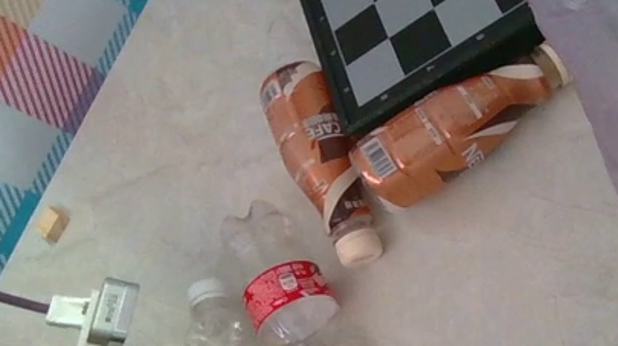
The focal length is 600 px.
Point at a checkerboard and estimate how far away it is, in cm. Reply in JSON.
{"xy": [415, 5], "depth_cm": 44.6}
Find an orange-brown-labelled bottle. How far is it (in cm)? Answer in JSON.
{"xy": [405, 160], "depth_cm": 39.0}
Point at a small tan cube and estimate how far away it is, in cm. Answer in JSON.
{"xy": [52, 221], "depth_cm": 65.0}
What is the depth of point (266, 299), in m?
0.41
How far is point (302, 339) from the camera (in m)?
0.42
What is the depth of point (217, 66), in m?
0.61
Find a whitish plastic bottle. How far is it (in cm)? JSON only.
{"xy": [287, 294], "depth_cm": 40.7}
